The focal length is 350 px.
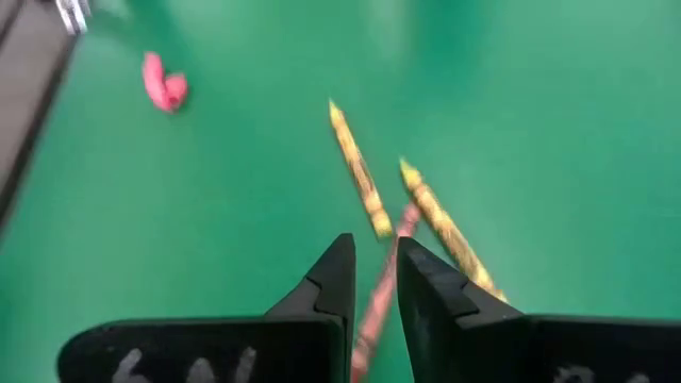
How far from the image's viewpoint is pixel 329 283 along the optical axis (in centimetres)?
7.2

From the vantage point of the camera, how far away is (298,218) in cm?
19.9

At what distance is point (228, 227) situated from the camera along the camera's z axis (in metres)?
0.200

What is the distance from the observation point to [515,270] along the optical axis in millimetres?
171

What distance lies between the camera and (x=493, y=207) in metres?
0.187

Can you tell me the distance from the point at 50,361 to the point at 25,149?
0.157m

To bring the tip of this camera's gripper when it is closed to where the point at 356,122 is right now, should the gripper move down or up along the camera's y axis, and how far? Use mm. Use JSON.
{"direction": "up", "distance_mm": 64}

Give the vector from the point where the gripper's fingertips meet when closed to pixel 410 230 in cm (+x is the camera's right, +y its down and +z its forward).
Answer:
(2.4, 0.1, 7.5)

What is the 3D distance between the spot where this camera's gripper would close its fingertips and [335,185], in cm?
9.9

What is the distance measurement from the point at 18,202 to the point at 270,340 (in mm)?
284

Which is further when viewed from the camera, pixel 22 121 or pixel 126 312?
pixel 22 121

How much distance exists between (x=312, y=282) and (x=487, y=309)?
0.035m

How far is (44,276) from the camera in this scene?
0.661 feet

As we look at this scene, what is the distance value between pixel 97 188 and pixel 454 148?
0.758 feet

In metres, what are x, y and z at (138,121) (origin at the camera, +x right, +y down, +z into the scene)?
(-0.148, -0.051, 0.245)

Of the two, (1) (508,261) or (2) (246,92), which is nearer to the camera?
(1) (508,261)

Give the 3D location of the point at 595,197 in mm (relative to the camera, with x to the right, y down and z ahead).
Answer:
(132, 2, 180)

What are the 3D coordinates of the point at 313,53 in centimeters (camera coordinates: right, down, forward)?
(-2.3, -10.2, 25.0)

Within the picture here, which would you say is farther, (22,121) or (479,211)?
(22,121)

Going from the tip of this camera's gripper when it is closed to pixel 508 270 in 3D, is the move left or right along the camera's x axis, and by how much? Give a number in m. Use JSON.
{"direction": "right", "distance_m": 0.071}

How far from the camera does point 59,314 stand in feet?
0.625

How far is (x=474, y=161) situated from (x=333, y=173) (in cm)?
8.2

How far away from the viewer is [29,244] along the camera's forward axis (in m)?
0.214

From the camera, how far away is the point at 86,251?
0.681 ft

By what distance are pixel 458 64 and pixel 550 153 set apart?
83mm
